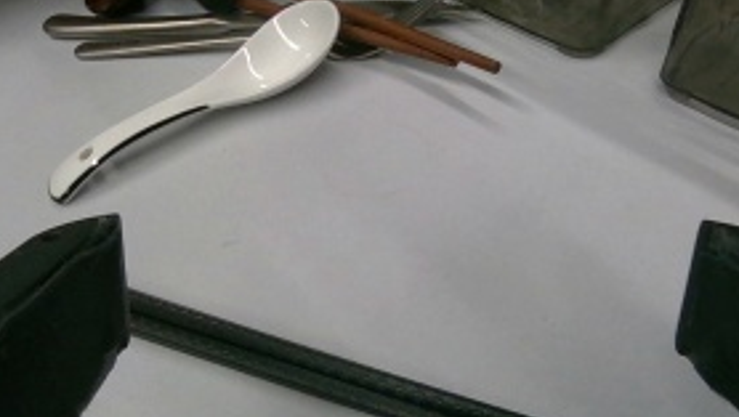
* **depth at the black chopsticks located at (376, 391):** 0.150 m
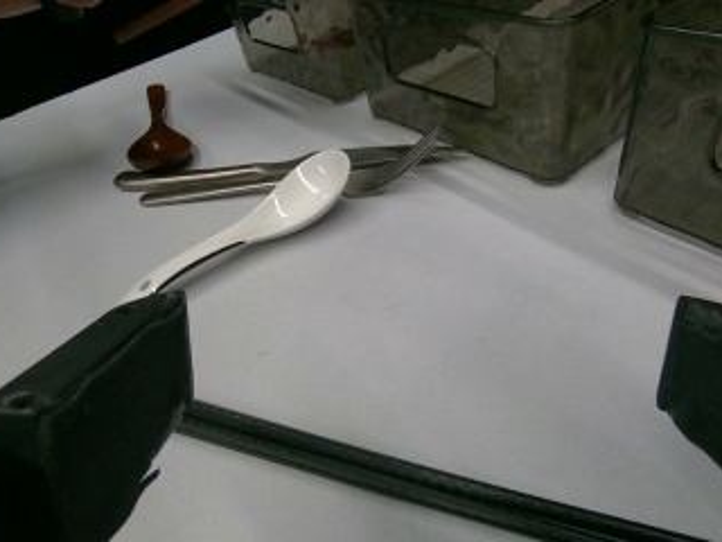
* **depth at the black chopsticks located at (404, 479):** 0.147 m
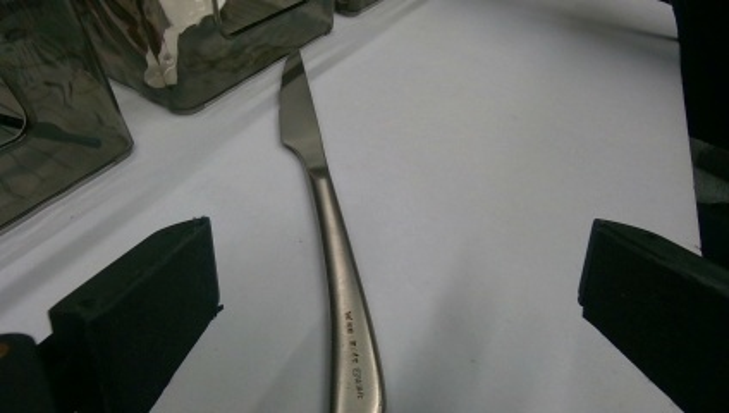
* **depth at the knife located at (330, 250):** 0.152 m
